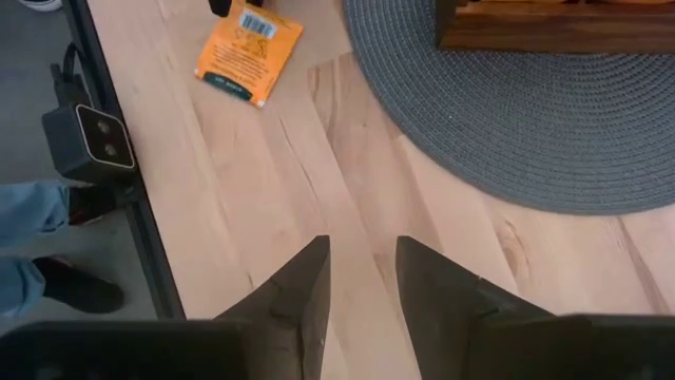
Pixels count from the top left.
> Does the gap between the lens and the spot at pixel column 142, row 107 exceed 400 millimeters? (Y/N)
N.
> From the camera's viewpoint, is the spot at pixel column 426, row 305 closer in than the spot at pixel column 143, row 122? (Y/N)
Y.
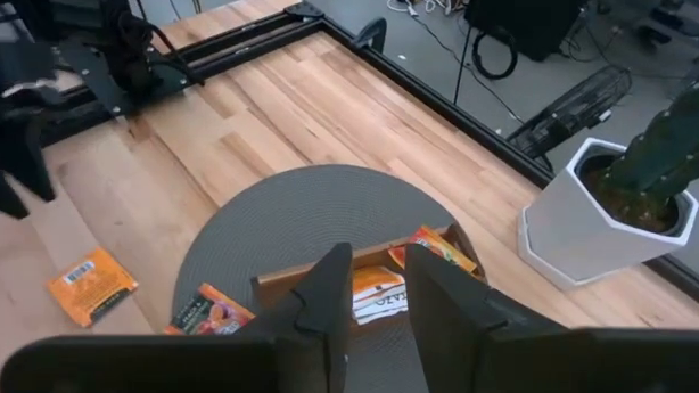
> Does the gap between the lens and the spot at pixel column 426, row 35 exceed 1300 millimeters? (Y/N)
Y.
> From the camera's viewpoint, is the spot at pixel column 59, row 327 closer in than the spot at pixel column 124, row 113? (Y/N)
Y.
